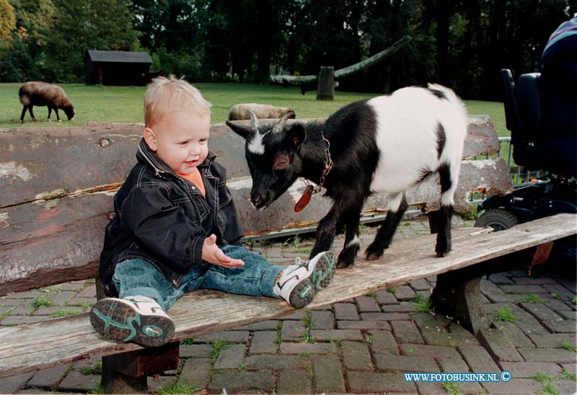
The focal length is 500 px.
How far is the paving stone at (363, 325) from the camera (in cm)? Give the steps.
Endpoints: (336, 325), (389, 325)
Real span ≈ 38.5 cm
Apparent span = 389 - 336 = 53 px
Depth = focal length * real span / apparent span = 500 * 38.5 / 53 = 363.2 cm
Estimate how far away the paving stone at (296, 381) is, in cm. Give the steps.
Endpoints: (276, 383), (311, 383)
Real span ≈ 19.8 cm
Apparent span = 311 - 276 = 35 px
Depth = focal length * real span / apparent span = 500 * 19.8 / 35 = 282.9 cm
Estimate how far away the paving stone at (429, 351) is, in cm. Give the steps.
Endpoints: (399, 349), (458, 353)
Real span ≈ 38.7 cm
Apparent span = sqrt((458 - 399)^2 + (353 - 349)^2) = 59 px
Depth = focal length * real span / apparent span = 500 * 38.7 / 59 = 328.0 cm
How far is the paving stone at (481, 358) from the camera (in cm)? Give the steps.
Endpoints: (458, 346), (499, 371)
Real span ≈ 30.2 cm
Apparent span = sqrt((499 - 458)^2 + (371 - 346)^2) = 48 px
Depth = focal length * real span / apparent span = 500 * 30.2 / 48 = 314.6 cm
